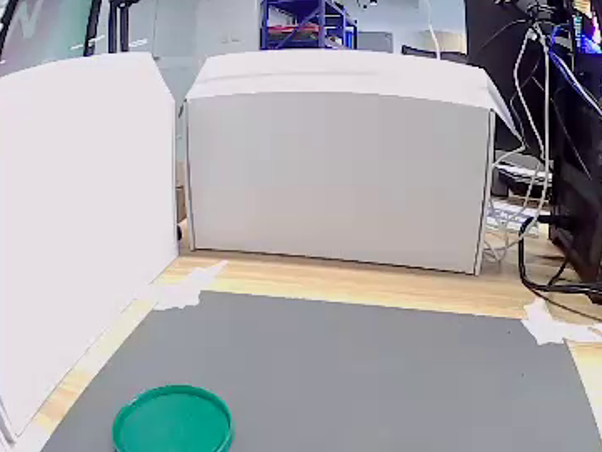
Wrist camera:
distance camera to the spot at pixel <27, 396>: 0.273 m
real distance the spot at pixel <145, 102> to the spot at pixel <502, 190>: 0.603 m
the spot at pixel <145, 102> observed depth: 0.446 m
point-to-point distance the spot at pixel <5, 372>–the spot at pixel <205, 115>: 0.351 m
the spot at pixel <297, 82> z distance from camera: 0.477 m
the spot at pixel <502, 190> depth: 0.758 m
